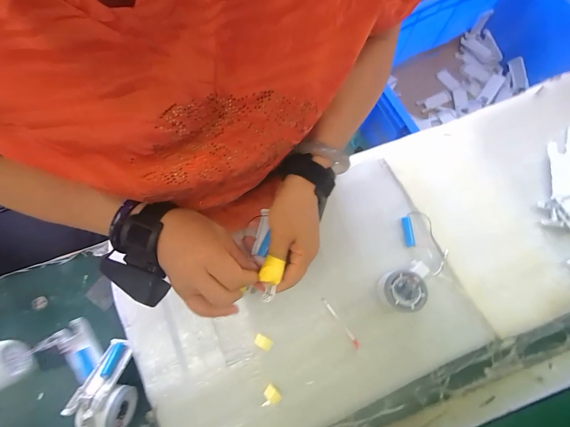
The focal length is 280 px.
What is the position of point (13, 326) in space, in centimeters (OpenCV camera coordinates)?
(-43.1, 18.0, 44.2)

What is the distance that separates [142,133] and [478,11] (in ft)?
3.314

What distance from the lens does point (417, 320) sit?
42.6cm

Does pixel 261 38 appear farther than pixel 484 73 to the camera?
No

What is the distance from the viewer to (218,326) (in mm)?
430

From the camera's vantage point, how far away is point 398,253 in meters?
0.458

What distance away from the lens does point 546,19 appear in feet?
2.396

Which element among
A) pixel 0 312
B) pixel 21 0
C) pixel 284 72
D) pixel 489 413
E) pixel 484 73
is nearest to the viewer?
pixel 21 0

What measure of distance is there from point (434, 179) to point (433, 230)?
0.310 ft

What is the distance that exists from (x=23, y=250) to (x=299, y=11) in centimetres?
84.0

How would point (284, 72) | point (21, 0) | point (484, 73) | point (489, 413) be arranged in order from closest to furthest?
point (21, 0), point (284, 72), point (489, 413), point (484, 73)

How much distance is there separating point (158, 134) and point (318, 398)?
41.0cm

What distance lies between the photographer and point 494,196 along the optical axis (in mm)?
475

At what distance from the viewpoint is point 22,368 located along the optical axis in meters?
0.386

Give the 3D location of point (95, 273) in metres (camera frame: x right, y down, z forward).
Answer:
(-0.314, 0.099, 0.462)

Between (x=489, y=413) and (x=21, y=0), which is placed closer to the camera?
(x=21, y=0)

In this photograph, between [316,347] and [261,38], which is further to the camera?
[316,347]

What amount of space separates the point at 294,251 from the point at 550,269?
1.460 ft

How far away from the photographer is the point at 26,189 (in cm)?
28.0

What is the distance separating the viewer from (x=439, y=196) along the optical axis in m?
0.475

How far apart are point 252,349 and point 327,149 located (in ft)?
1.044

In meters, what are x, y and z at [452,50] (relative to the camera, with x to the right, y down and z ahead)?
(0.531, -0.517, 0.884)

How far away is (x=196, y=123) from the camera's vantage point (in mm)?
210
